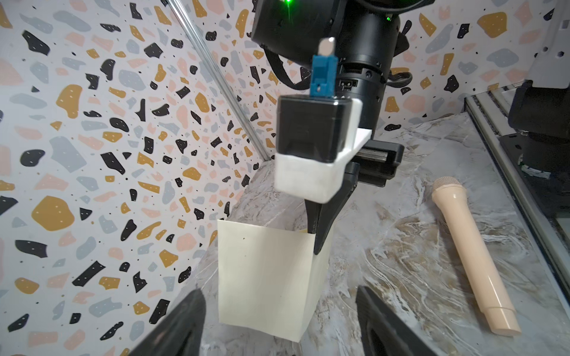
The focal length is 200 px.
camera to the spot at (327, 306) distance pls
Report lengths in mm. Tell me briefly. Along the camera's viewing axis, the spot at (327, 306) is 349mm out.
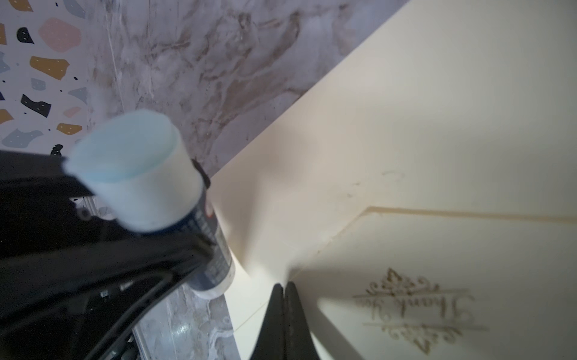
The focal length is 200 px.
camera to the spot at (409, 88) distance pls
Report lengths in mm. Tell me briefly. Along the camera's viewing axis, the spot at (409, 88) is 63mm out.
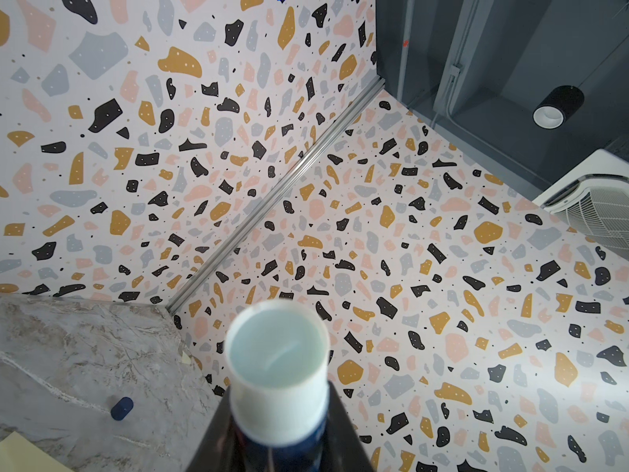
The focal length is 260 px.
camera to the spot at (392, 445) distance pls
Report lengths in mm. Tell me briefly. Along the camera's viewing axis, the spot at (392, 445) is 635mm out.
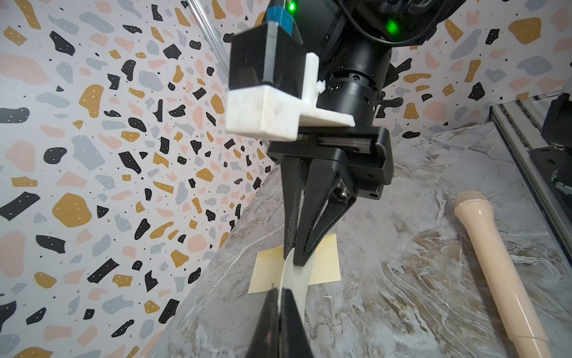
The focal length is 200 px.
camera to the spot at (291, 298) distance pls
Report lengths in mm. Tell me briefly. Along the camera's viewing axis, the spot at (291, 298) is 85mm out.
